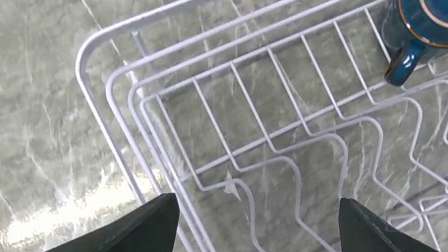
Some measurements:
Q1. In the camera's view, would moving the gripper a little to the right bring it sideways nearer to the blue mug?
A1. Yes

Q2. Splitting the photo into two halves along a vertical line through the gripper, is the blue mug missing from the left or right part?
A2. Left

